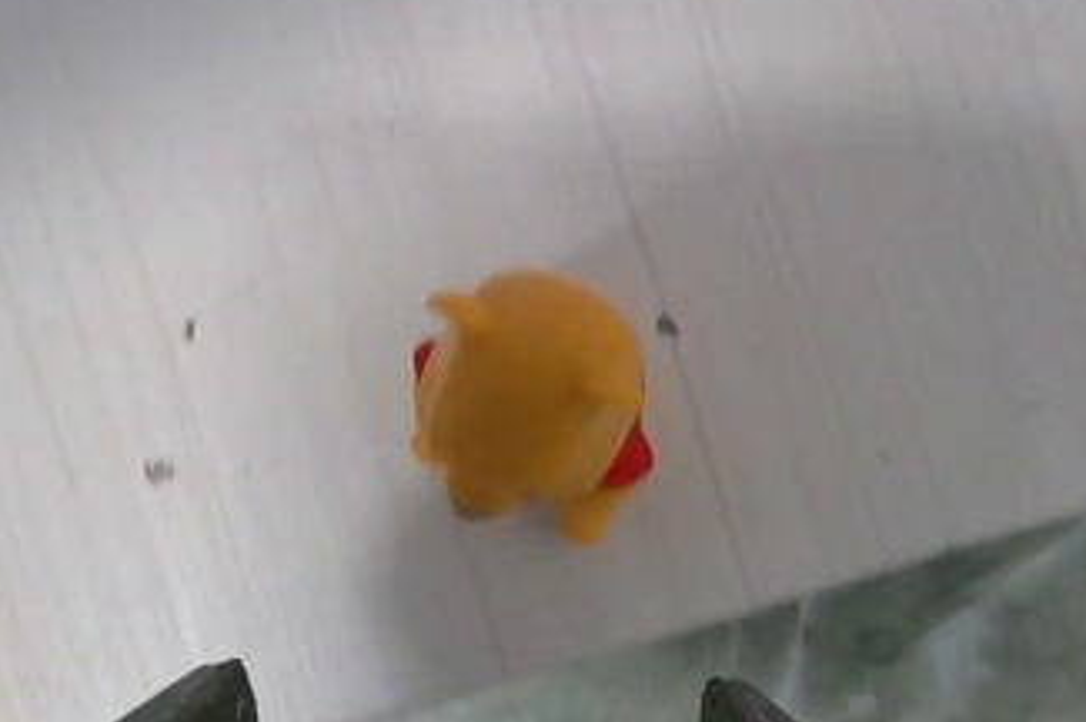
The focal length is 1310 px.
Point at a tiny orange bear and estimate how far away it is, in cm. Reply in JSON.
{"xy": [532, 386], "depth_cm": 13.3}
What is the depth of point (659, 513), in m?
0.180
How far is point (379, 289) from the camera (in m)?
0.183
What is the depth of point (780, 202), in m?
0.176
